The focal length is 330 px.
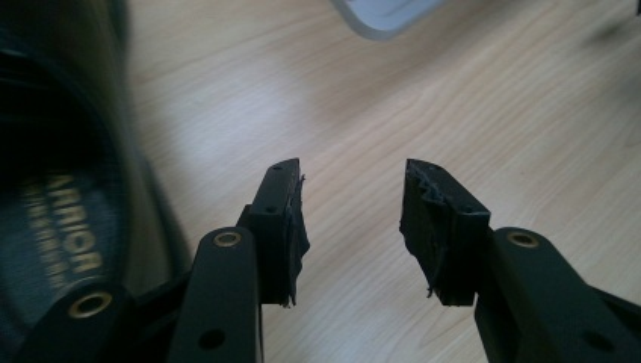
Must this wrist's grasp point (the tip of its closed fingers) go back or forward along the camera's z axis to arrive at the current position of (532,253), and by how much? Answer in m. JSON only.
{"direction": "back", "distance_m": 0.045}

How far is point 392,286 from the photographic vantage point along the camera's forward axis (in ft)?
0.666

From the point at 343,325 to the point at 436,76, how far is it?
175mm

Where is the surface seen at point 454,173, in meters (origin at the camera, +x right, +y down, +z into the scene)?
(0.091, -0.006, 0.223)

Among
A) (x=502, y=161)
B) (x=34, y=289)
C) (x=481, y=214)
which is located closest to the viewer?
(x=481, y=214)

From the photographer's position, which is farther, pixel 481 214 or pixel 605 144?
pixel 605 144

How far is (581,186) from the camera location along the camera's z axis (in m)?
0.249

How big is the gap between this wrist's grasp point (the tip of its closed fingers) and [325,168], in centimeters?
9.0

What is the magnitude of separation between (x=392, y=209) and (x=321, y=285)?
6.4cm

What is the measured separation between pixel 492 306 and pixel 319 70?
0.560 feet

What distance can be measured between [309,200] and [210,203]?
0.056 m

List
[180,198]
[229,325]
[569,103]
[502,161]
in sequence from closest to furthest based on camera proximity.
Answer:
[229,325] < [180,198] < [502,161] < [569,103]

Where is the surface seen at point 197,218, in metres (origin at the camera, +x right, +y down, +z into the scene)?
(-0.068, 0.020, 0.180)

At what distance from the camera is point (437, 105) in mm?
225

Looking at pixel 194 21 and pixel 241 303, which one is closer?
pixel 241 303

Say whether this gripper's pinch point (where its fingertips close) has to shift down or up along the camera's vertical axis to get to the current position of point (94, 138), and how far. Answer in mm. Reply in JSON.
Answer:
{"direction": "up", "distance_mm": 20}

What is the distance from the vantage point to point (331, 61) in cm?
20.9

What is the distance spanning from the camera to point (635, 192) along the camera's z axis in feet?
0.861

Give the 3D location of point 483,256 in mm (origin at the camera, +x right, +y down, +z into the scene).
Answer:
(38, 17, 76)

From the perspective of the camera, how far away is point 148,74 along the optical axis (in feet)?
0.595

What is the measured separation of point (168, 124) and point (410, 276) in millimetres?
170

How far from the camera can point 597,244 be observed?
0.248 metres

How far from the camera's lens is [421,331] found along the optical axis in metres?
0.205

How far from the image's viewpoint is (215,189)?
0.603 feet

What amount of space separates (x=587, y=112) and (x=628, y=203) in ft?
0.260

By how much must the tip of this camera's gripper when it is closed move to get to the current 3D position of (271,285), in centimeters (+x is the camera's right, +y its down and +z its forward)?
(-2.2, 2.3, -3.1)

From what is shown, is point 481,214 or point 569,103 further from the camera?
point 569,103
